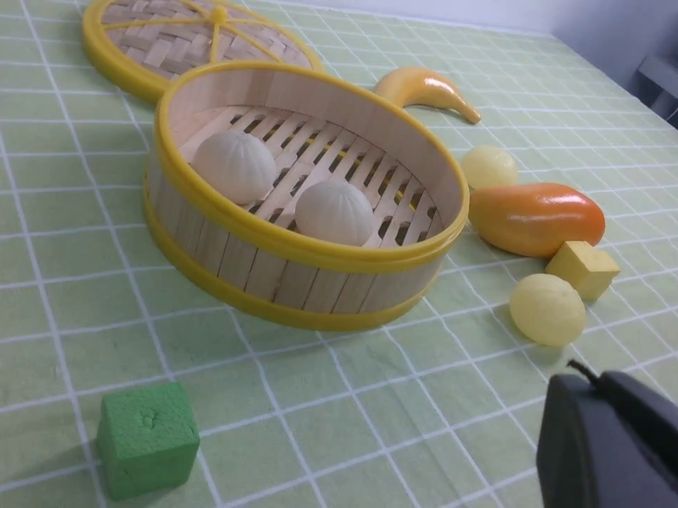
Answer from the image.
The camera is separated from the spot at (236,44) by 58cm.
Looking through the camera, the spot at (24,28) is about 54cm away.
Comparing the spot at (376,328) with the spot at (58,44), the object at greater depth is the spot at (58,44).
